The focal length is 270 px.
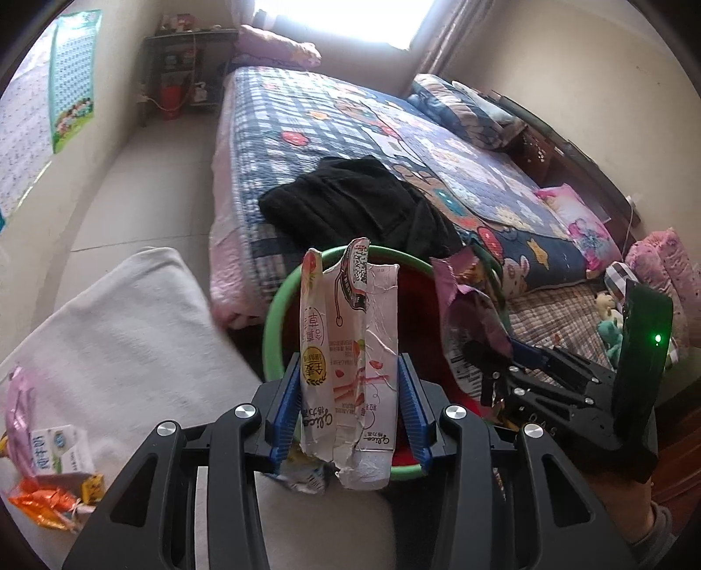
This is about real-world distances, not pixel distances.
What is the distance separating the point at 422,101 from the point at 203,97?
1.622 metres

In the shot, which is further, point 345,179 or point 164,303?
point 345,179

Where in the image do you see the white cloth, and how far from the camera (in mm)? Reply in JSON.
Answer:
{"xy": [132, 333], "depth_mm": 244}

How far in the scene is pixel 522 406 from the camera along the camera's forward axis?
0.122 m

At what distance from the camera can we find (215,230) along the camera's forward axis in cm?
38.9

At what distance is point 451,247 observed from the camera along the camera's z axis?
19.16 inches

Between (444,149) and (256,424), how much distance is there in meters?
1.246

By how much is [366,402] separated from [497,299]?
492 mm

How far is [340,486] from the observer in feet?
0.781

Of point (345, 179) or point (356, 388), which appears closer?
point (356, 388)

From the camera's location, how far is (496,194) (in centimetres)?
91.5

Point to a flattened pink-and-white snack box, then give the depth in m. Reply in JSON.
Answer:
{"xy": [351, 351], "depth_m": 0.108}

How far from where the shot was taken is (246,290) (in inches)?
11.92

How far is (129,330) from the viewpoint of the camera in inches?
9.60

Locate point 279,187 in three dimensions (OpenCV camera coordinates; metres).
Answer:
(-0.098, -0.147, 0.341)

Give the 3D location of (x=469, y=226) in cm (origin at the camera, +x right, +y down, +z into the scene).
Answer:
(30.1, -17.6, 62.6)

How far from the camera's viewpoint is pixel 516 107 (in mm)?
1548

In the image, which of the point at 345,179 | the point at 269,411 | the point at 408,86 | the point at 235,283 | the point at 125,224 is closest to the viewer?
the point at 269,411

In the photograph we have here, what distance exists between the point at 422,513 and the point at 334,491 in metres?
0.113
